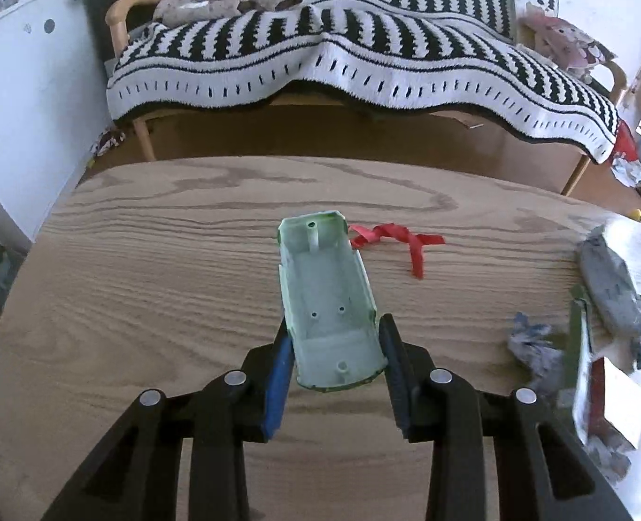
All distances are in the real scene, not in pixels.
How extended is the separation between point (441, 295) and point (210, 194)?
203 millimetres

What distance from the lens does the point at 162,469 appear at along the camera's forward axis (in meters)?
0.049

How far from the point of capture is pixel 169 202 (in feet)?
0.756

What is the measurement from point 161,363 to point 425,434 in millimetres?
162

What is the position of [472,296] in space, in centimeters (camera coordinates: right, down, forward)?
(10.9, 2.6, 18.7)

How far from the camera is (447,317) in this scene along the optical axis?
179 millimetres

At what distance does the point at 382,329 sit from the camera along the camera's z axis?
10.7 cm

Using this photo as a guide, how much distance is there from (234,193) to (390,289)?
0.150 meters

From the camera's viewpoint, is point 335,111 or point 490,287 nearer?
point 490,287

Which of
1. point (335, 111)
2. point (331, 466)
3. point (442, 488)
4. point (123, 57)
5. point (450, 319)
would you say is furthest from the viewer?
point (335, 111)

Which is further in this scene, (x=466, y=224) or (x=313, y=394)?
(x=466, y=224)

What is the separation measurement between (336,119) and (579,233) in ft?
3.595

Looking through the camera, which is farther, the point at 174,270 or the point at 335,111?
the point at 335,111

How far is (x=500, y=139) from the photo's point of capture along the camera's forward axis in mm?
1142

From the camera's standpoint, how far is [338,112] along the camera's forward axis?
1.165 m

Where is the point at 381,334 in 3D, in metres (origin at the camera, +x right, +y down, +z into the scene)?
(0.023, 0.028, 0.107)

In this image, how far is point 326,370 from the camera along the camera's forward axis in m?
0.101

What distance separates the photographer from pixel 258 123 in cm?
110.2

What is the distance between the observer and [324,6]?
0.701m

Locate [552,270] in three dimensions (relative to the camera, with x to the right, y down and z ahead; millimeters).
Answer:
(206, 11, 198)

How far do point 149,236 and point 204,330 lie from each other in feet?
0.333

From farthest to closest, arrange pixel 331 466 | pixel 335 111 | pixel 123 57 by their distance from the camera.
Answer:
pixel 335 111 > pixel 123 57 > pixel 331 466

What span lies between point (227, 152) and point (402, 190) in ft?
3.068
